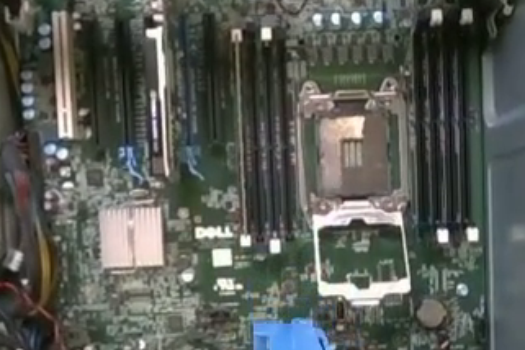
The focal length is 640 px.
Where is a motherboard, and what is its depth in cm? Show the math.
Pixel: (255, 120)
Endpoints: (43, 150), (479, 133)
Size in pixels = √((479 - 43)² + (150 - 133)²) = 436 px
Physical size ≈ 30.6 cm
Depth = focal length · physical size / size in pixels = 640 · 30.6 / 436 = 44.9 cm
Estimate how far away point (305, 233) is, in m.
0.455
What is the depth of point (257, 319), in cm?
46.0
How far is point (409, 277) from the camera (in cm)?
45.7
